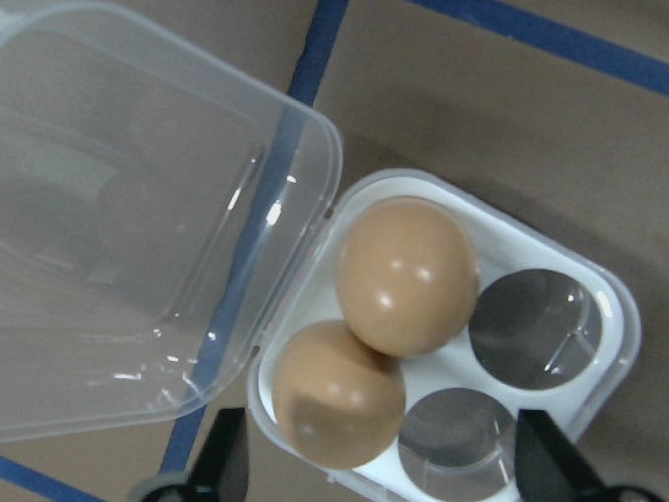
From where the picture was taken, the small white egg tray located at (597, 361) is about 18.2 centimeters away.
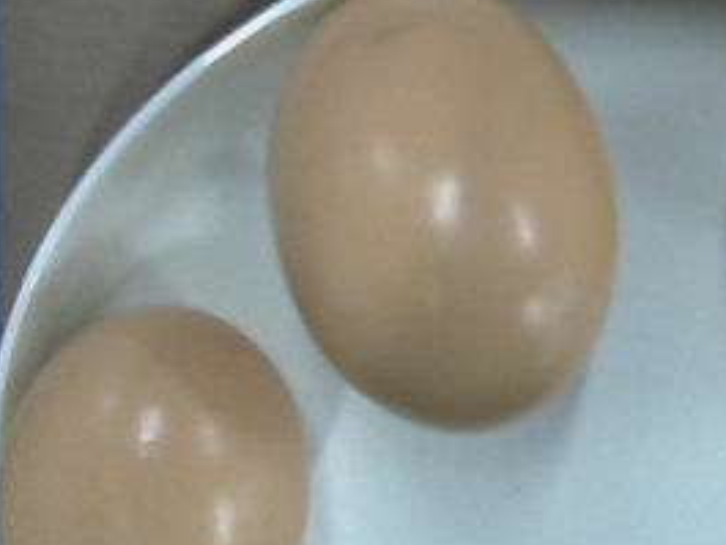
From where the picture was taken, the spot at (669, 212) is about 18.4 centimeters away.
